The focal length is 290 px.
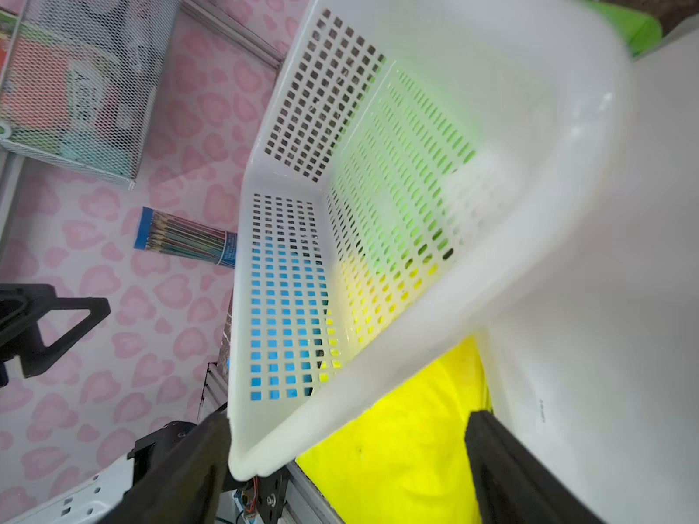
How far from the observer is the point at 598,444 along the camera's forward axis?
13.9 cm

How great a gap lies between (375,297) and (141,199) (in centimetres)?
60.4

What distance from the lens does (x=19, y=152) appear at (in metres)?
0.45

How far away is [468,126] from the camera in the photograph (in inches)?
8.51

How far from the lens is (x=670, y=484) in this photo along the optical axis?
120mm

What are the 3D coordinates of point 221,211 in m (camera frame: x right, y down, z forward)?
(-0.312, -0.116, 0.709)

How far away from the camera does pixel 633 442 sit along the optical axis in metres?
0.13

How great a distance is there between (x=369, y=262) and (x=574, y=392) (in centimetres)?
17.1

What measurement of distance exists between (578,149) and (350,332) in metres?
0.23

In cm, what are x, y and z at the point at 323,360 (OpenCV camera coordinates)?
(-2.3, 8.1, 25.9)

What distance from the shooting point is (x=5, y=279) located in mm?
495

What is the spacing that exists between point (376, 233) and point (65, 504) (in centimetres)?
42.9

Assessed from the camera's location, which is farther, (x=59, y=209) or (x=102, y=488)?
(x=59, y=209)

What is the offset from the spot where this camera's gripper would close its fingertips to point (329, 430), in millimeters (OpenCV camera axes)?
(-7, 17, 31)

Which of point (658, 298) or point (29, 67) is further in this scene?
point (29, 67)

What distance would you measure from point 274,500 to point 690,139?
1.529 feet

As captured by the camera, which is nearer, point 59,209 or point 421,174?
point 421,174

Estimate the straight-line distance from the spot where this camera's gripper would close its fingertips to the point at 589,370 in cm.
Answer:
12.8

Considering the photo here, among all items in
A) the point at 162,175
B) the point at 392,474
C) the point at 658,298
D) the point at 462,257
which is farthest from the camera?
the point at 162,175

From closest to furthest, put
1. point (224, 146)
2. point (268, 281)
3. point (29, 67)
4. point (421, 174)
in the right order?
point (421, 174)
point (268, 281)
point (29, 67)
point (224, 146)

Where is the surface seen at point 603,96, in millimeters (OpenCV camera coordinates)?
(56, -34, 66)

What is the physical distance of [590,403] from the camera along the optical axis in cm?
14.2

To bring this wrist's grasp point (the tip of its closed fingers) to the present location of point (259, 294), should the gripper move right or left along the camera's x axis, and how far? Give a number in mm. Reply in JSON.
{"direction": "left", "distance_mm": 83}

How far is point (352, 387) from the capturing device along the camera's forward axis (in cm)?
11.2

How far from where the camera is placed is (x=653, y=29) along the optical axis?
0.17m

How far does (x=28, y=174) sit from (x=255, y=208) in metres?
0.50

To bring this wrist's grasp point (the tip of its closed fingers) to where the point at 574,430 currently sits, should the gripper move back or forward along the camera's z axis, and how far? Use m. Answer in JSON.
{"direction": "forward", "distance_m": 0.051}
